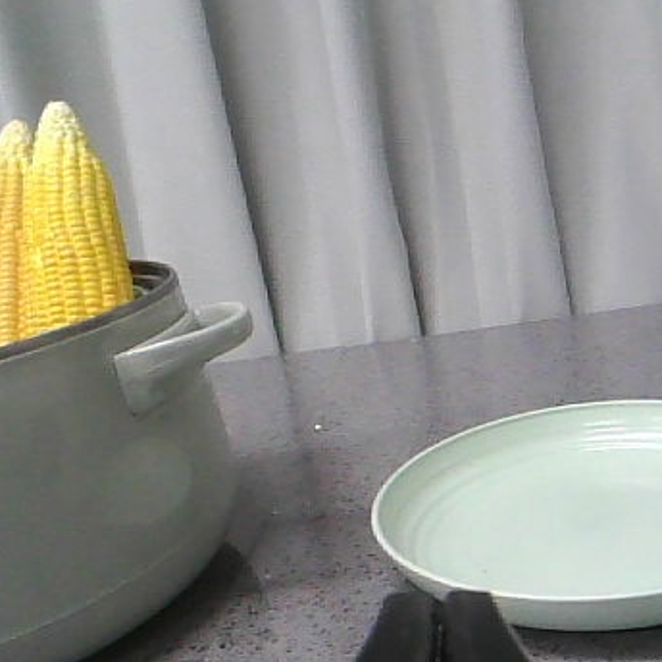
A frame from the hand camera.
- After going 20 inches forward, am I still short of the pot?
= nope
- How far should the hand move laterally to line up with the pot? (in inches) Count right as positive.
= -5.6
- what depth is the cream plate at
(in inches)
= 17.0
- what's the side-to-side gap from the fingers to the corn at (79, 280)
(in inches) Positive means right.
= -6.2
